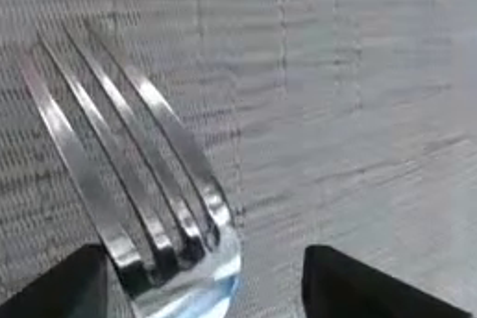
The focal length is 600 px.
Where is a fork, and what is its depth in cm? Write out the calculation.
Pixel: (178, 285)
Opposite edges: (117, 273), (232, 223)
Apparent span = √((232 - 117)² + (273 - 223)²) = 125 px
Physical span ≈ 2.4 cm
Depth = focal length · physical span / apparent span = 600 · 2.4 / 125 = 11.5 cm
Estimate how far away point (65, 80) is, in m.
0.12
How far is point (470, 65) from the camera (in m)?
0.24
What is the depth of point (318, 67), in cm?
17.7
